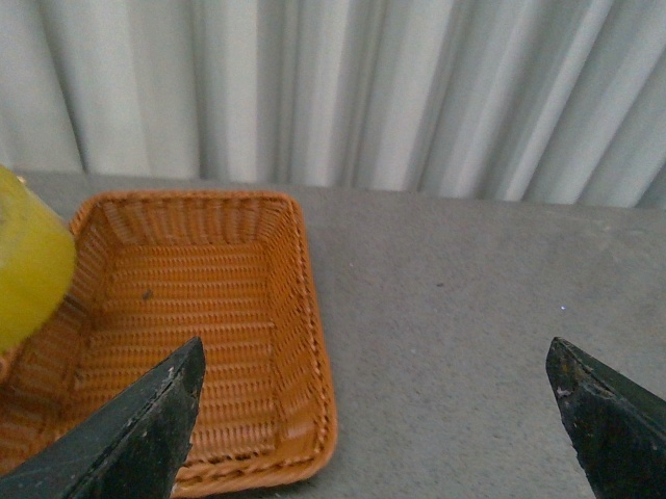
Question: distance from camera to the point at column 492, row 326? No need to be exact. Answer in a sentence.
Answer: The camera's distance to the point at column 492, row 326 comes out to 48 centimeters.

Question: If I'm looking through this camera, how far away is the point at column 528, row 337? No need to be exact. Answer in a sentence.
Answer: The distance between the lens and the point at column 528, row 337 is 47 centimeters.

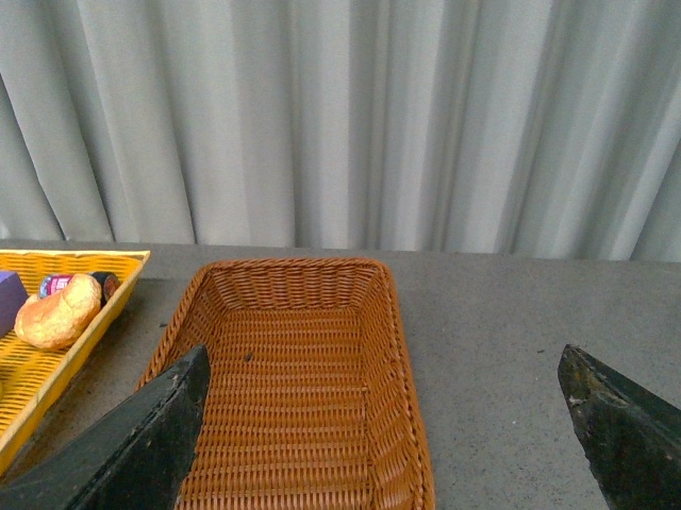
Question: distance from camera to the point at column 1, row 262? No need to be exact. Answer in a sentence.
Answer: The camera's distance to the point at column 1, row 262 comes out to 58 centimeters.

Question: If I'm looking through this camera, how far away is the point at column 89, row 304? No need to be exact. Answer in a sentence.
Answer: The distance between the lens and the point at column 89, row 304 is 49 centimeters.

